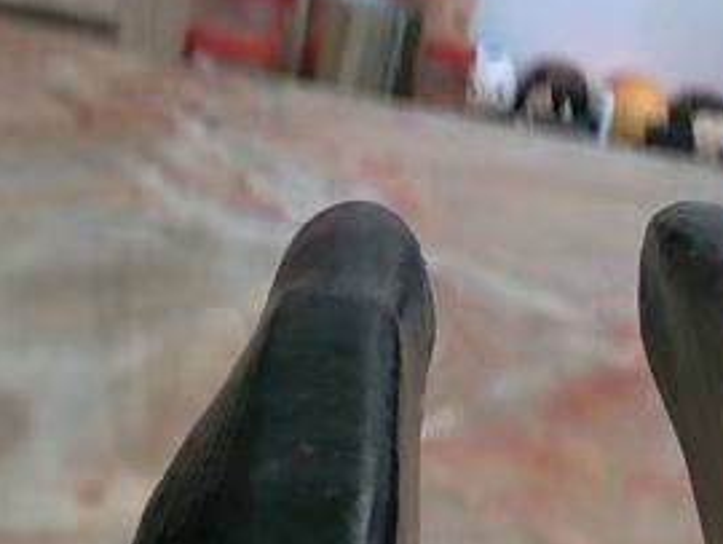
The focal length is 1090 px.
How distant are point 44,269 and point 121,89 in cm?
31.9

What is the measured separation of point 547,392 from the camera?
1.465 ft

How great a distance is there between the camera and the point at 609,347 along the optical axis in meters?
0.499

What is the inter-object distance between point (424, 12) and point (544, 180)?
689 millimetres

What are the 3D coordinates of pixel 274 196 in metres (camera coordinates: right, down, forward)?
(-0.049, -0.043, 0.611)

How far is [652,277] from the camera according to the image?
10.0 centimetres

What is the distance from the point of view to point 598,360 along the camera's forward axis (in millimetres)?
482

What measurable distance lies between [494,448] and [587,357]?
4.07 inches

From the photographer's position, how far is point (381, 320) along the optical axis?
7.7 centimetres

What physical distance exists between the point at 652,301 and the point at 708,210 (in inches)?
0.39

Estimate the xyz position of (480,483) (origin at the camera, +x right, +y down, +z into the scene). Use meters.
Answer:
(0.041, 0.072, 0.376)

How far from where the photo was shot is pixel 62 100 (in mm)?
723

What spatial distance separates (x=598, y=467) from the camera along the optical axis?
398 millimetres

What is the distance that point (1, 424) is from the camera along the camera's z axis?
363 mm

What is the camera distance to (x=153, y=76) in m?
0.796

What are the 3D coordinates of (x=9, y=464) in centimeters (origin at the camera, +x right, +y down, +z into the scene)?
(-10.8, 5.8, 34.4)

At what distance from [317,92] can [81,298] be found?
42.1cm
